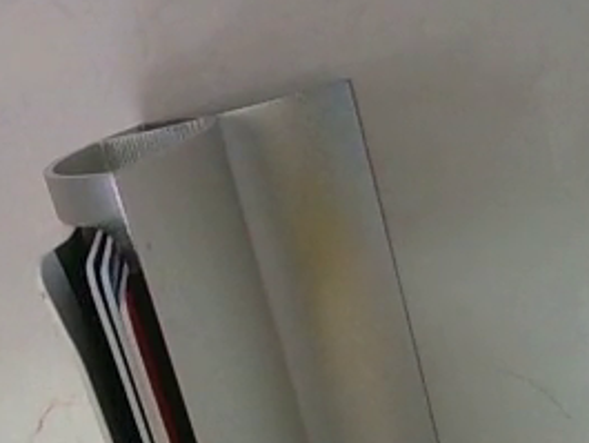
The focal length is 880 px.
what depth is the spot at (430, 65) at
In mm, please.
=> 117 mm
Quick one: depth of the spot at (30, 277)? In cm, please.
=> 18 cm
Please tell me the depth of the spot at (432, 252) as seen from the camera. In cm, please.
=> 13 cm
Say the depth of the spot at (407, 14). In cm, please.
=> 12 cm
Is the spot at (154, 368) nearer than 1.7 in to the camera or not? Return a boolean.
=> false
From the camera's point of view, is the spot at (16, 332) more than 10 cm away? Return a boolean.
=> true
